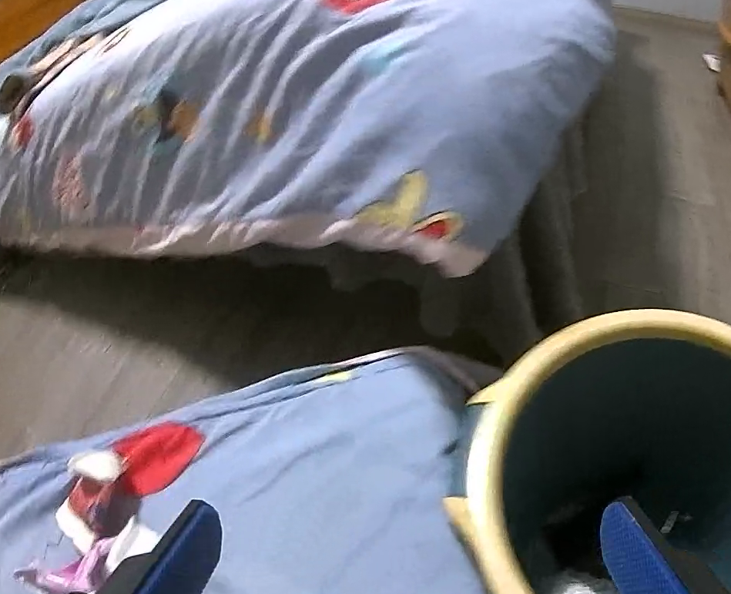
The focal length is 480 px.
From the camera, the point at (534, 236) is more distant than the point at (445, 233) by 16 cm.
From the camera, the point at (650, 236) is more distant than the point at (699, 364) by 45 cm.
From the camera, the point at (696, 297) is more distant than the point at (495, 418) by 34 cm.
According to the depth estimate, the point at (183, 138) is 54 cm from the camera.
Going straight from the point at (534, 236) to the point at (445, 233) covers 20 cm.
